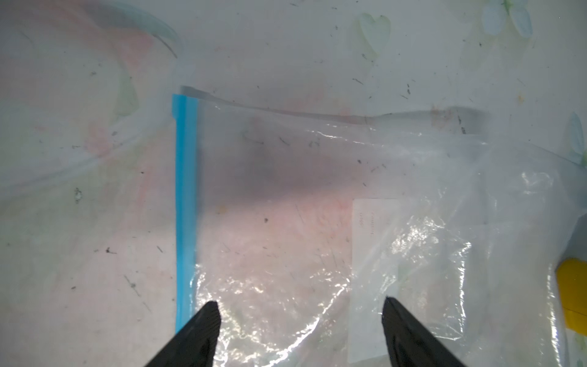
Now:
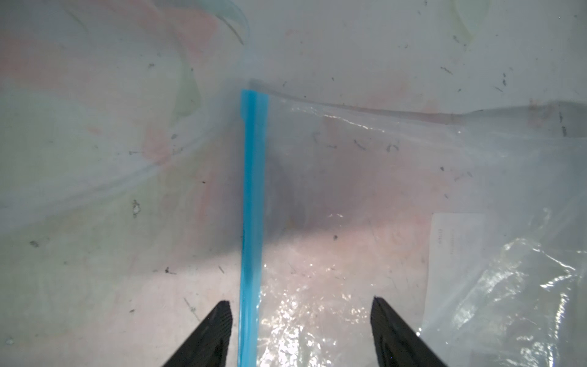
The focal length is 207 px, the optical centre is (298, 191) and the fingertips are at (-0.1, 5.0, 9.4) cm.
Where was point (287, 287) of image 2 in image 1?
[222, 264]
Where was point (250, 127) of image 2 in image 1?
[183, 125]
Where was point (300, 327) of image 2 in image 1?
[236, 300]
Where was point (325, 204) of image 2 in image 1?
[254, 191]
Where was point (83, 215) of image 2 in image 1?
[26, 201]
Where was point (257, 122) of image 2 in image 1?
[189, 121]
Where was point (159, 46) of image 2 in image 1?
[100, 58]
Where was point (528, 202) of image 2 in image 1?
[434, 188]
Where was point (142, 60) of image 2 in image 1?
[84, 69]
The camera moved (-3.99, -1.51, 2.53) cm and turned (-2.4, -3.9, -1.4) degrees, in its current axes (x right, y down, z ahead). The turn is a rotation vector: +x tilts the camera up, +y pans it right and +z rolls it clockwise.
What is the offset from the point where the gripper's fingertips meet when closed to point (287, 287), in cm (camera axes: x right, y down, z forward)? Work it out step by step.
Same point in image 1: (222, 264)
Lens distortion: small
With the camera's turn undone = (222, 264) rotated by (2.4, 3.9, 1.4) degrees = (237, 251)
Disparity in x = 237 − 287 = -50 px
Pixels from centre = 237 − 298 = -61 px
Depth = (focal length × move right − pixels from centre × move ahead) / disparity = (207 × (-3.99) − (-61) × 2.53) / (-50) = (-825.93 − (-154.33)) / (-50) = -671.6 / (-50) = 13.4 cm
Right of the camera ≈ -0.7 cm
Down from the camera ≈ 5.8 cm
From the fingertips = (right, down, depth) − fingertips = (-0.7, 5.8, 13.4) − (-0.1, 5.0, 9.4) = (-0.6, 0.8, 4.0) cm
Between the fingers? no
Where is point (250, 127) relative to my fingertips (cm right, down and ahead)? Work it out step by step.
Same point in image 1: (183, 125)
Lens distortion: small
With the camera's turn undone = (183, 125) rotated by (2.4, 3.9, 1.4) degrees = (201, 115)
Disparity in x = 201 − 250 = -49 px
Pixels from centre = 201 − 298 = -97 px
Depth = (focal length × move right − pixels from centre × move ahead) / disparity = (207 × (-3.99) − (-97) × 2.53) / (-49) = (-825.93 − (-245.41)) / (-49) = -580.52 / (-49) = 11.8 cm
Right of the camera ≈ -2.7 cm
Down from the camera ≈ -3.5 cm
From the fingertips = (right, down, depth) − fingertips = (-2.7, -3.5, 11.8) − (-0.1, 5.0, 9.4) = (-2.6, -8.5, 2.4) cm
Between the fingers? no
